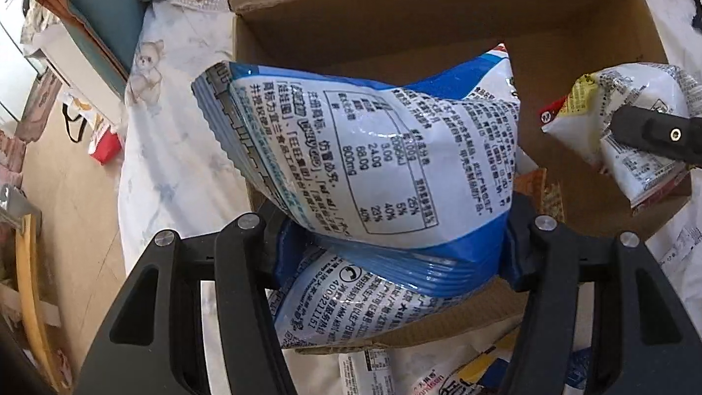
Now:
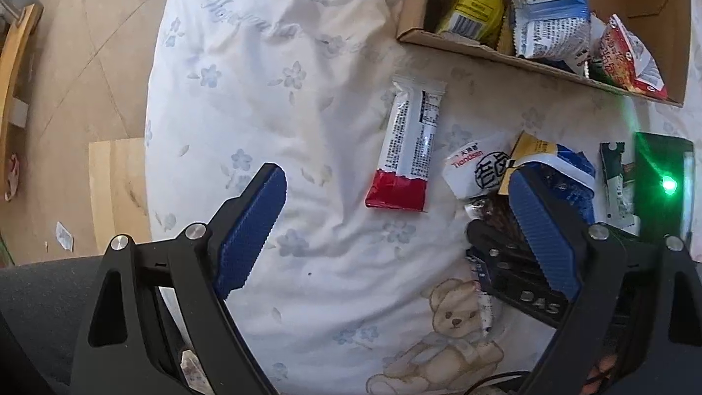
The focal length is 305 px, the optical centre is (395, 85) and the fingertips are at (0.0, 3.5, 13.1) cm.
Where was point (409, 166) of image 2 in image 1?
out of view
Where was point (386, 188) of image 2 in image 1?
out of view
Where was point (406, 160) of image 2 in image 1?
out of view
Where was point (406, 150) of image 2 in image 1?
out of view
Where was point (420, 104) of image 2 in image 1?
[364, 356]
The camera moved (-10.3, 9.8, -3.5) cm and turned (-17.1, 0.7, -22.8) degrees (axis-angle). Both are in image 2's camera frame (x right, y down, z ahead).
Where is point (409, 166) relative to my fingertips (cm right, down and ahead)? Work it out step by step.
Match in image 1: out of view, so can't triangulate
Depth ~ 20.6 cm
Right of the camera = (x - centre x) * depth / focal length = (409 - 395) * 20.6 / 305 = 0.9 cm
Down from the camera = (y - centre y) * depth / focal length = (166 - 85) * 20.6 / 305 = 5.5 cm
Offset = (right, down, depth) - fingertips = (0.9, 5.5, 20.6) - (0.0, 3.5, 13.1) = (0.9, 2.0, 7.5) cm
Between the fingers? no
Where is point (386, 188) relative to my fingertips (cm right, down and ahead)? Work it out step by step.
Match in image 1: out of view, so can't triangulate
Depth ~ 19.8 cm
Right of the camera ~ -0.6 cm
Down from the camera ~ 7.0 cm
Offset = (right, down, depth) - fingertips = (-0.6, 7.0, 19.8) - (0.0, 3.5, 13.1) = (-0.6, 3.5, 6.7) cm
Between the fingers? no
